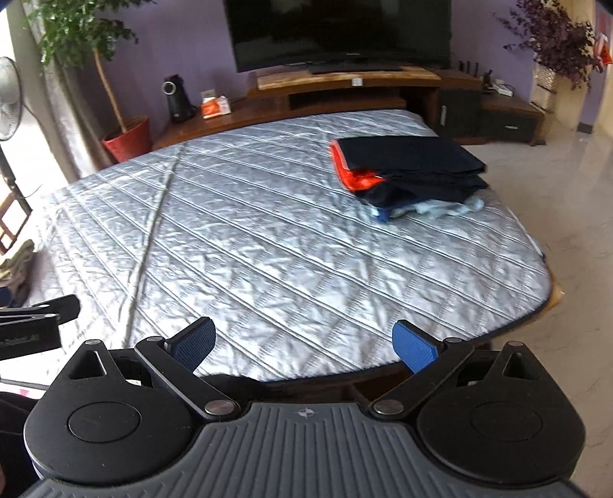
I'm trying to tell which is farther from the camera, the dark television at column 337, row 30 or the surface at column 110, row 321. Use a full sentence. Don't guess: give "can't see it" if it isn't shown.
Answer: Given the dark television at column 337, row 30 and the surface at column 110, row 321, the farther one from the lens is the dark television at column 337, row 30.
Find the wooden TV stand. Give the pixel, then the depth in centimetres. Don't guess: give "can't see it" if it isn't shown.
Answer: column 345, row 88, 107 centimeters
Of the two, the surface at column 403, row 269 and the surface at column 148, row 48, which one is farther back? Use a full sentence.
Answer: From the camera's viewpoint, the farther of the surface at column 403, row 269 and the surface at column 148, row 48 is the surface at column 148, row 48.
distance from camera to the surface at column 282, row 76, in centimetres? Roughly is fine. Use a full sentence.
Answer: The depth at the surface at column 282, row 76 is 102 centimeters.
